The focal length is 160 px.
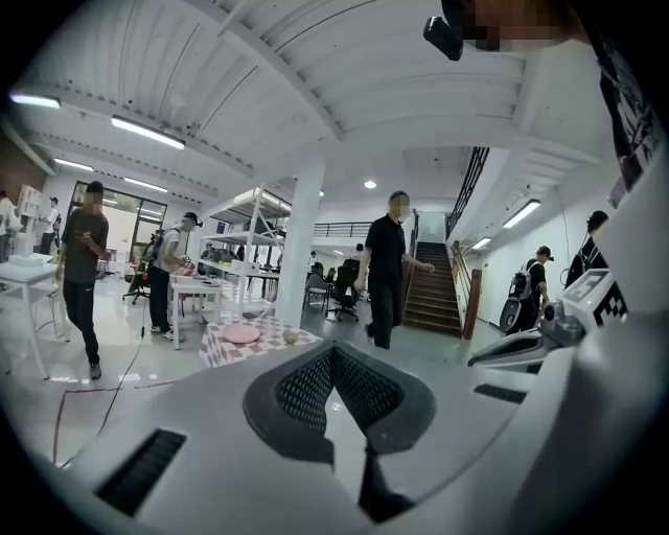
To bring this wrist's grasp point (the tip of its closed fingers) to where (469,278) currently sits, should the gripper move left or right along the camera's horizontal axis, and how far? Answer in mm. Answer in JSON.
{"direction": "right", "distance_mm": 2793}

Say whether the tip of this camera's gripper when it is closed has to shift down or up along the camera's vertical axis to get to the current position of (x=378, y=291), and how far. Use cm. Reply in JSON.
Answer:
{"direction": "down", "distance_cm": 17.7}

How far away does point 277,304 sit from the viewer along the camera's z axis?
1779mm

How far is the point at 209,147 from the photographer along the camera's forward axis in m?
1.852

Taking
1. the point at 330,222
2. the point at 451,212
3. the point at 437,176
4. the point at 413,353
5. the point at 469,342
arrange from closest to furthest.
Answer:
the point at 413,353 < the point at 469,342 < the point at 437,176 < the point at 451,212 < the point at 330,222

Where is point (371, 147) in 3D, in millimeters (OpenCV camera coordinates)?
(459, -1343, 1541)

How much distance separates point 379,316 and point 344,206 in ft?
22.725

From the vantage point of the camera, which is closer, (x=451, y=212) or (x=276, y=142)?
(x=276, y=142)

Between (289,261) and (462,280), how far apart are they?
387.6 centimetres

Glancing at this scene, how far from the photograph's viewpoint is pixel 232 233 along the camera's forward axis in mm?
1713

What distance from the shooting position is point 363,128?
59.63 inches

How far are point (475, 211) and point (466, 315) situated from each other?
77.26 inches

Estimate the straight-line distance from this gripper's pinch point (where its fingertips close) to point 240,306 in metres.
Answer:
1.667

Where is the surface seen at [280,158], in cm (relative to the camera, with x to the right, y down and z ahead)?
(-84.9, -177.8, 227.7)

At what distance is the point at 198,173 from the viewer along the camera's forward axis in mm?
2693

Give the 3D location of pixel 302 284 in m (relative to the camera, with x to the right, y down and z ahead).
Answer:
(-0.351, 0.246, 1.883)

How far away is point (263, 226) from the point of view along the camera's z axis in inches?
71.35

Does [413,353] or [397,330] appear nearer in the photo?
[413,353]

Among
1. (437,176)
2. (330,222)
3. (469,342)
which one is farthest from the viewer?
(330,222)

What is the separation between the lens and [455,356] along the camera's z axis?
1597 millimetres

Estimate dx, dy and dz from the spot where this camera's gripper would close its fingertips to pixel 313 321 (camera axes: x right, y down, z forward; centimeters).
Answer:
(-33.4, 94.9, 256.3)

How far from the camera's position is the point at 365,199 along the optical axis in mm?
6916

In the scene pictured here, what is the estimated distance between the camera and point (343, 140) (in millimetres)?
1641

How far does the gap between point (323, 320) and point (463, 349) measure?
2355 millimetres

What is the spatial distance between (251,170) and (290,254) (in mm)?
2172

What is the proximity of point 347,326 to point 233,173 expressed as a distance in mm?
3873

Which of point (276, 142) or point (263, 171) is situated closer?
point (276, 142)
